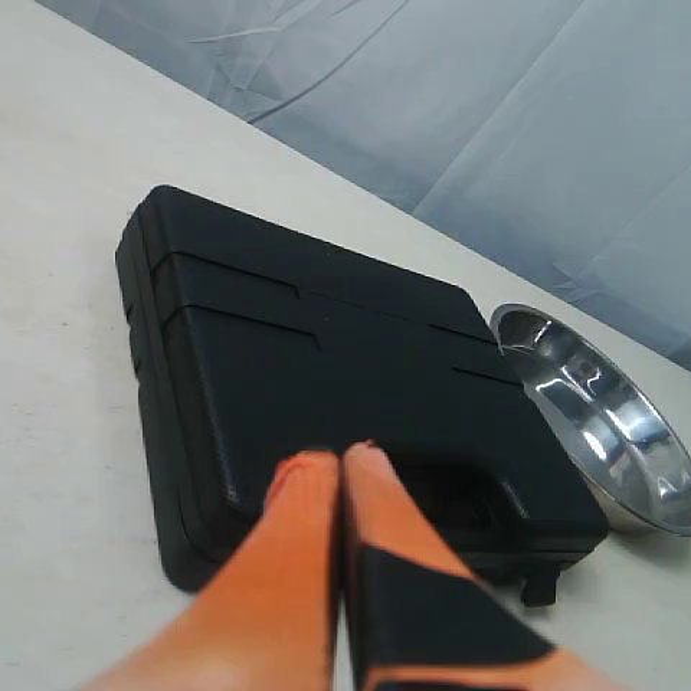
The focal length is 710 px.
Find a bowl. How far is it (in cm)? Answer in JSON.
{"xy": [608, 416], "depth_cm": 67.5}
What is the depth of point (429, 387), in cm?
40.9
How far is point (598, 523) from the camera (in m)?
0.412
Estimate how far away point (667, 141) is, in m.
0.835
